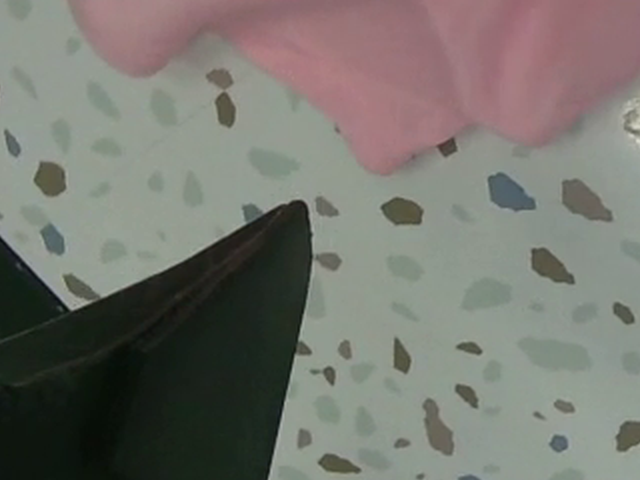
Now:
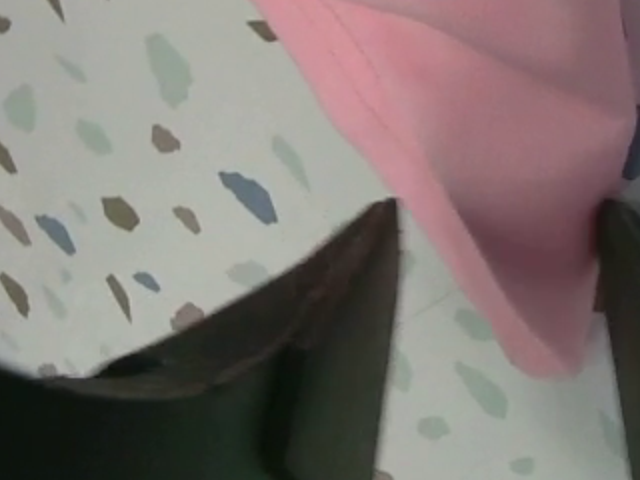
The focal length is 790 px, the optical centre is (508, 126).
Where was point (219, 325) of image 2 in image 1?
on the gripper
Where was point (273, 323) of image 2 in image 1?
on the gripper
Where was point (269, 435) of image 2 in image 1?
on the gripper
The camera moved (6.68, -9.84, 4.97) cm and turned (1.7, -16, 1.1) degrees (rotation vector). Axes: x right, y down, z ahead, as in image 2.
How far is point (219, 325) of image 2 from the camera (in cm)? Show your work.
Same point in image 1: it moves with the camera, so can't triangulate
Depth by eye ≈ 8.8 cm
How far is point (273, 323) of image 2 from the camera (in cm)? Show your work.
Same point in image 1: it moves with the camera, so can't triangulate
Depth by eye ≈ 8.8 cm
